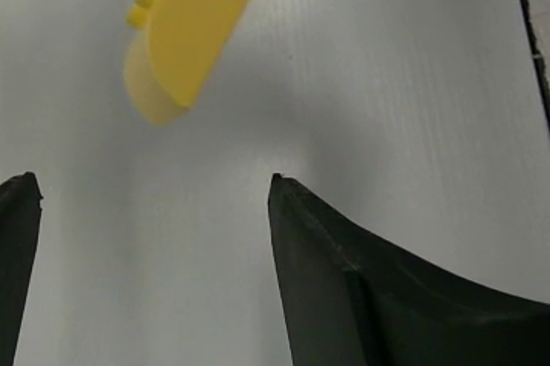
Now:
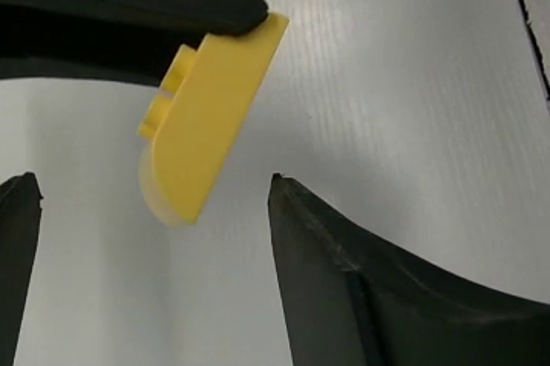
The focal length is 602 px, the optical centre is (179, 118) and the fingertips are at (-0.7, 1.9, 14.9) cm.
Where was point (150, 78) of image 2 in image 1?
out of view
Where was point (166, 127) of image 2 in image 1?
[162, 9]
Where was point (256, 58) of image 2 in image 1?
out of view
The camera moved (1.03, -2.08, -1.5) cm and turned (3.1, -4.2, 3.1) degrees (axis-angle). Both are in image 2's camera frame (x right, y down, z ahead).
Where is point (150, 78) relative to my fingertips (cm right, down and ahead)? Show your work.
In image 1: out of view, so can't triangulate
Estimated depth: about 19.4 cm
Right of the camera = (x - centre x) * depth / focal length = (150 - 179) * 19.4 / 602 = -0.9 cm
Down from the camera = (y - centre y) * depth / focal length = (78 - 118) * 19.4 / 602 = -1.3 cm
From the fingertips = (right, down, depth) - fingertips = (-0.9, -1.3, 19.4) - (-0.7, 1.9, 14.9) = (-0.2, -3.2, 4.5) cm
If I closed now, would that point be between the fingertips? no
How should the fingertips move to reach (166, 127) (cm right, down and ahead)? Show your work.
In image 1: (162, 9)
Lens distortion: small
With the camera's turn undone = (162, 9) rotated by (-3.1, 4.2, -3.1) degrees = (201, 42)
Parallax in y = 42 - 127 = -85 px
Pixels from centre = 42 - 118 = -76 px
Depth = (focal length * move down - pixels from centre * move ahead) / parallax = (602 * (-2.08) - (-76) * (-1.5)) / (-85) = (-1252.16 - 114) / (-85) = -1366.16 / (-85) = 16.1 cm
Right of the camera = (x - centre x) * depth / focal length = (166 - 179) * 16.1 / 602 = -0.3 cm
Down from the camera = (y - centre y) * depth / focal length = (127 - 118) * 16.1 / 602 = 0.2 cm
From the fingertips = (right, down, depth) - fingertips = (-0.3, 0.2, 16.1) - (-0.7, 1.9, 14.9) = (0.4, -1.7, 1.2) cm
If I closed now, would that point be between the fingertips? no
